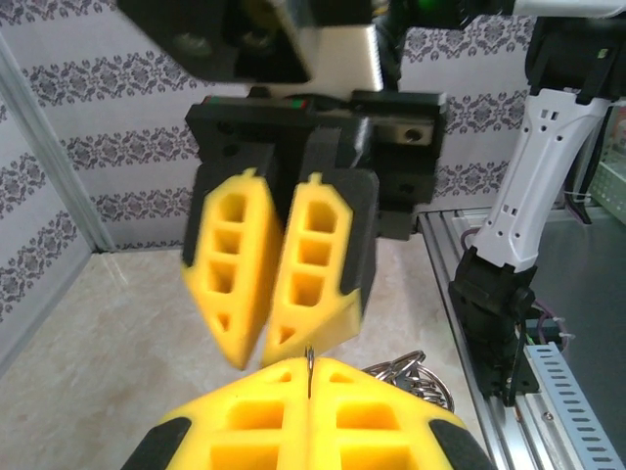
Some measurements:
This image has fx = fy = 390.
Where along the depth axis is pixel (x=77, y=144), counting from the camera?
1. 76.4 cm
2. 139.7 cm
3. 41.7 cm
1. 76.4 cm

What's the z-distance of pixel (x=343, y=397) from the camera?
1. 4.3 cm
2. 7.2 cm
2. 7.2 cm

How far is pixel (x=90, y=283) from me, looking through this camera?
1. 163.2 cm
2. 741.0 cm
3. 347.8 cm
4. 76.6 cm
4. 76.6 cm

